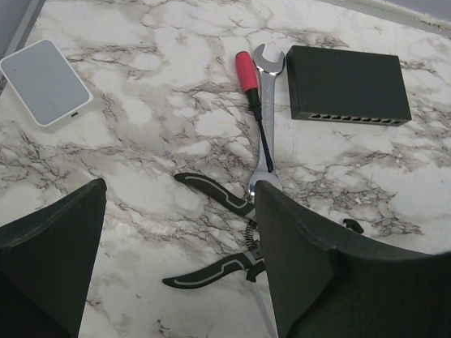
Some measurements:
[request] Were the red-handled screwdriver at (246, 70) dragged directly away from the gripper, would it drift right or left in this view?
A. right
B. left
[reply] A
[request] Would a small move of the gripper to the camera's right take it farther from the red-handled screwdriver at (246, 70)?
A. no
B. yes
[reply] A
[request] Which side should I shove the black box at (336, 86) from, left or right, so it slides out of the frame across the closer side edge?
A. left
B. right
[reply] A
